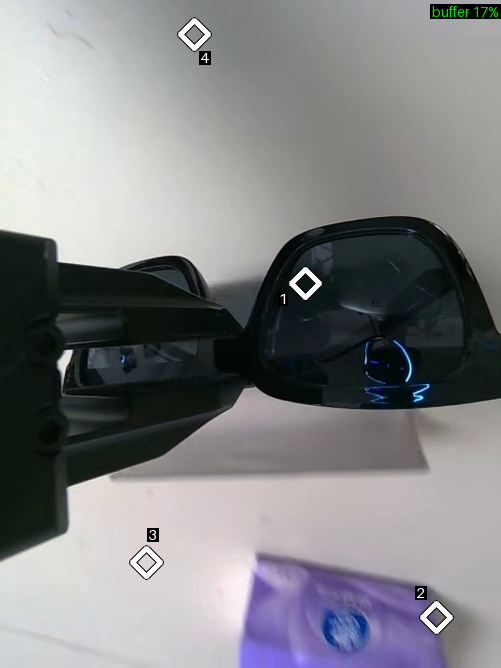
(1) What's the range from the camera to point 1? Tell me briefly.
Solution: Roughly 120 mm.
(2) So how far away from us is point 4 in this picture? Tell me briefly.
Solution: Point 4 sits about 173 mm away.
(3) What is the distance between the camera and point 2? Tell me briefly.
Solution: Roughly 280 mm from the viewpoint.
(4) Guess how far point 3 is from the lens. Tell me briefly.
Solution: Depth: 311 mm.
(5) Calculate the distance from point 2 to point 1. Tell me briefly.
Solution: Close to 289 mm.
